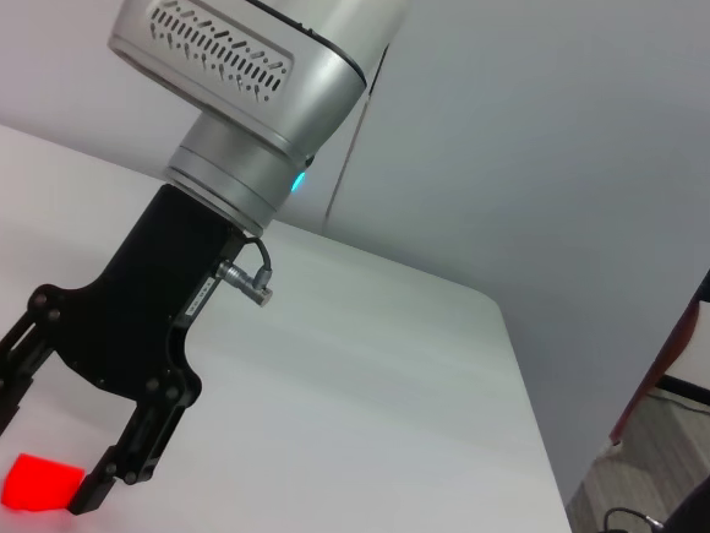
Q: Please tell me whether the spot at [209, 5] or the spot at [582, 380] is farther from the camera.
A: the spot at [582, 380]
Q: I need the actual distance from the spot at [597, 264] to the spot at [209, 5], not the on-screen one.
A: roughly 59.8 centimetres
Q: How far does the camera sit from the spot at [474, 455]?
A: roughly 50.8 centimetres
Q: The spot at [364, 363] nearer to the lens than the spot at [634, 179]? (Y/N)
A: Y
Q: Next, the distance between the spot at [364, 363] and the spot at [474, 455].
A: roughly 10.7 centimetres
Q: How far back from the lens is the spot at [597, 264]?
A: roughly 78.7 centimetres
